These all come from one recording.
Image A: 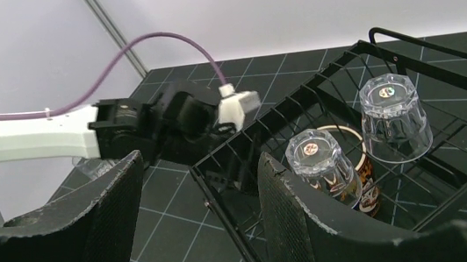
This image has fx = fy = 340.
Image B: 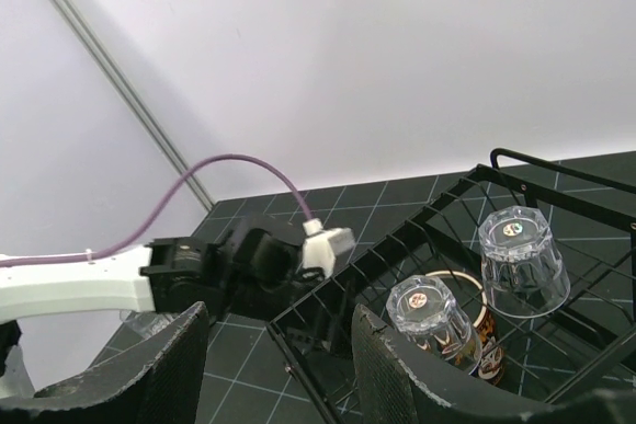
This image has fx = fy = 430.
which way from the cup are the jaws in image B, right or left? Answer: left
